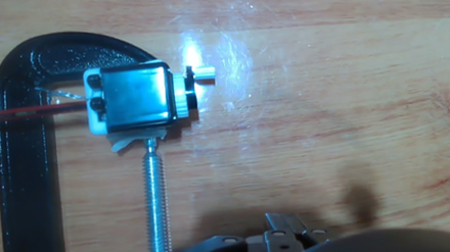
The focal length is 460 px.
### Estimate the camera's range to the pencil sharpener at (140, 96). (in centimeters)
It's 30.8 centimeters away.

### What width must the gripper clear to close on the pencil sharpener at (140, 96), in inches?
The pencil sharpener at (140, 96): about 1.8 inches.

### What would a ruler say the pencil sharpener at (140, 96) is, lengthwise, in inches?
I'd guess 2.9 inches.

